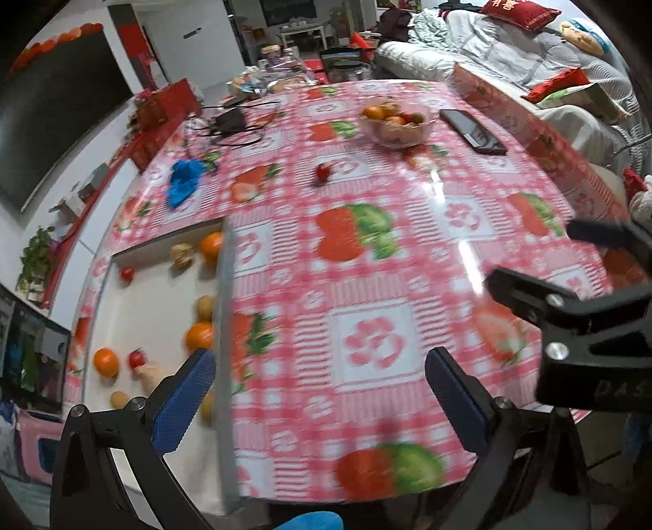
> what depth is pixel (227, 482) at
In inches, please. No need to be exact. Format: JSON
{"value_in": 5}
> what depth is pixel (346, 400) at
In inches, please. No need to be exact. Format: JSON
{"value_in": 7}
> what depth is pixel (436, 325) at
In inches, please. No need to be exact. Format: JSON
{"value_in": 7}
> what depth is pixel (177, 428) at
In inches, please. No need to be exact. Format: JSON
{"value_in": 3}
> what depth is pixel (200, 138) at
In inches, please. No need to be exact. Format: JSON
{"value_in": 19}
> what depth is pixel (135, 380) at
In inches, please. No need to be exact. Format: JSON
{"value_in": 8}
